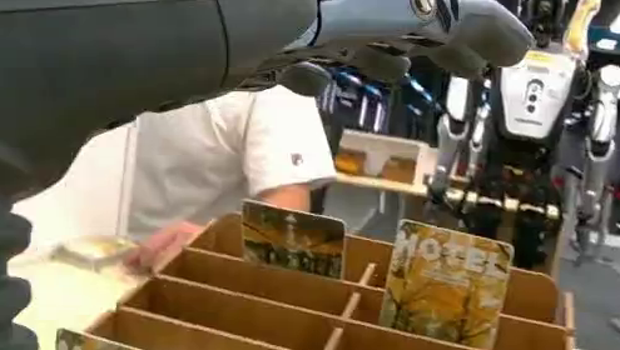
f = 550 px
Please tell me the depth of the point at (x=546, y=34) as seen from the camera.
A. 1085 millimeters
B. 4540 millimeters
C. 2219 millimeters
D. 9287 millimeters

C. 2219 millimeters

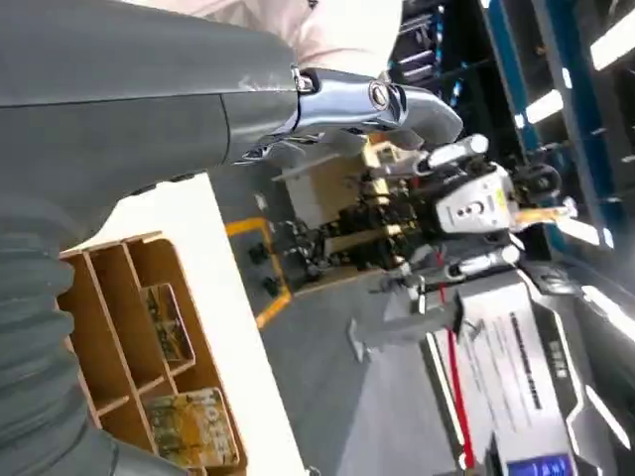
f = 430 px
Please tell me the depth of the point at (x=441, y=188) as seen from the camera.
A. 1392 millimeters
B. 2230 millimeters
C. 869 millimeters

B. 2230 millimeters

